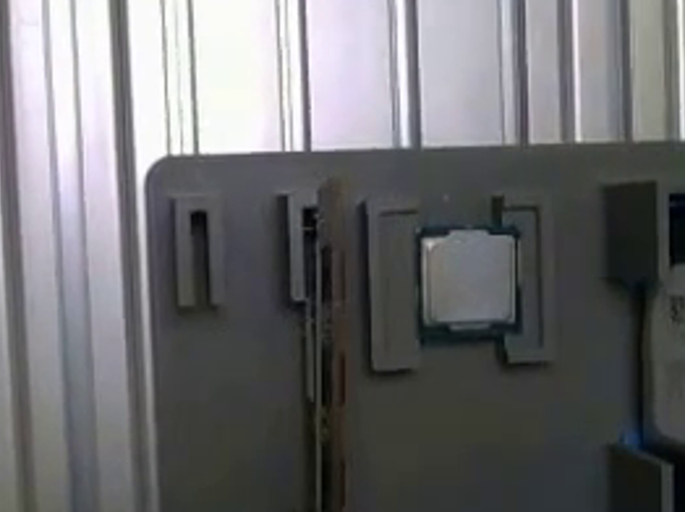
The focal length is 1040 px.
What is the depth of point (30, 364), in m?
0.351
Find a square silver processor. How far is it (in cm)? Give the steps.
Position in the image: (469, 265)
Opposite edges: (469, 231), (469, 330)
Size in pixels = 330 − 231 = 99 px
Physical size ≈ 3.3 cm
Distance from the camera = focal length × physical size / size in pixels = 1040 × 3.3 / 99 = 34.7 cm
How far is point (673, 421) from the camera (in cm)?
34.0
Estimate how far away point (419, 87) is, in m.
0.359
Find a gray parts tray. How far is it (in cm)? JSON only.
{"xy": [479, 434], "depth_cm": 36.0}
